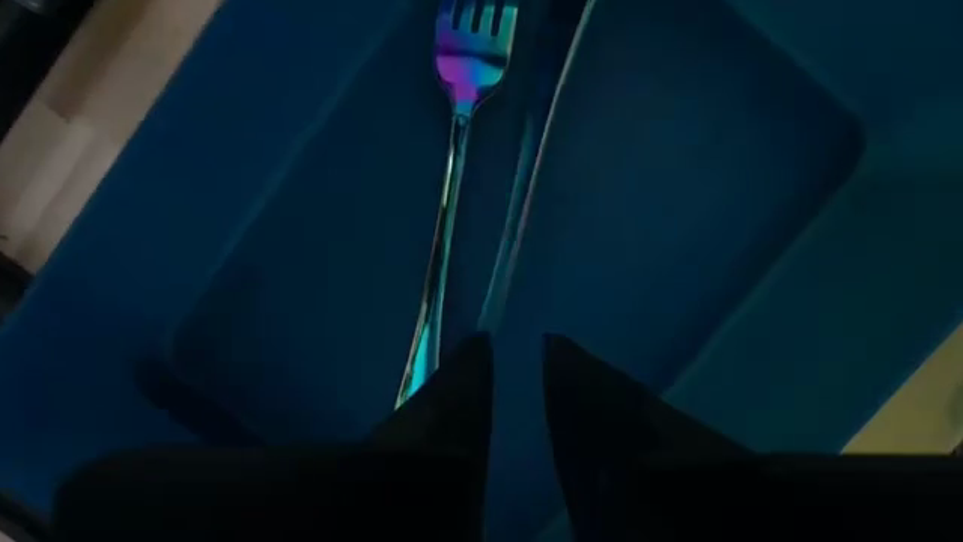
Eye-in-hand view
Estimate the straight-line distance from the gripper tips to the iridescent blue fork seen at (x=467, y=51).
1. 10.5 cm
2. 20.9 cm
1

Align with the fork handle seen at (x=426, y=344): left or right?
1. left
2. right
1

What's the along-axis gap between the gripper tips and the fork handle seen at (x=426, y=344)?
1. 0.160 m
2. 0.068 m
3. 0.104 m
2

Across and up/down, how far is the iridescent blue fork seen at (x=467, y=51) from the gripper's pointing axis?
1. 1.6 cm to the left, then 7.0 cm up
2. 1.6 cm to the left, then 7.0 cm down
1

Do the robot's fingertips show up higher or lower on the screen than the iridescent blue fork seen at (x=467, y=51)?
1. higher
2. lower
2

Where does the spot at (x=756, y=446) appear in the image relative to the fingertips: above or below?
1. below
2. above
1

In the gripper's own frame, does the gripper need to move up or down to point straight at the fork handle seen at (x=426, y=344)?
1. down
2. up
1

